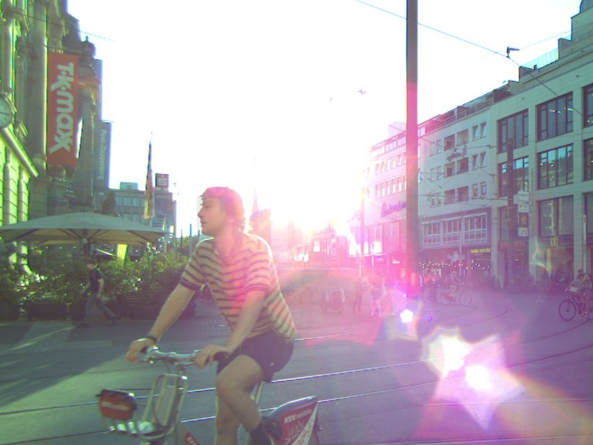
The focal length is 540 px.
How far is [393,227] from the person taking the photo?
2928 inches

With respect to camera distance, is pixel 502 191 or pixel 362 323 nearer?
pixel 362 323

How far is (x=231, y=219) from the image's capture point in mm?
2963

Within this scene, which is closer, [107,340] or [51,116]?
[107,340]

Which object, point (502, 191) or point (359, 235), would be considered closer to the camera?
point (502, 191)

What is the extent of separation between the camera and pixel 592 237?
4482cm

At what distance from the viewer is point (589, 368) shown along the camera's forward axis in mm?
7371

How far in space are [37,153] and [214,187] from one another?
105 ft

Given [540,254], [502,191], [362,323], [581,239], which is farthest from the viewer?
[540,254]

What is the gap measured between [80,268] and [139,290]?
5.94ft

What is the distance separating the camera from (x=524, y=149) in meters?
49.6

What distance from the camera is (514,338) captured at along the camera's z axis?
11.1 meters

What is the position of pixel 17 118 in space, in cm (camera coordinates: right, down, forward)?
(-1173, -419, 2587)

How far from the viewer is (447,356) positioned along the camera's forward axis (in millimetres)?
8991

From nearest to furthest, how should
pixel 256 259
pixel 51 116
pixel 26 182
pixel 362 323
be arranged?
pixel 256 259 < pixel 362 323 < pixel 26 182 < pixel 51 116

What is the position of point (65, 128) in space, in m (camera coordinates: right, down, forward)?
(-12.54, -4.92, 33.05)

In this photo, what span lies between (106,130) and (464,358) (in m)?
51.9

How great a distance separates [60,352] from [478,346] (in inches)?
308

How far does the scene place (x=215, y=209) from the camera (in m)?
2.89

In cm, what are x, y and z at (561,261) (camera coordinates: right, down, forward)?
(2620, 358, 5009)

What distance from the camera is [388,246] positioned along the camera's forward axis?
2963 inches

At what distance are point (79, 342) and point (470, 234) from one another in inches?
2005

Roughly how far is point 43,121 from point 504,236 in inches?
1577
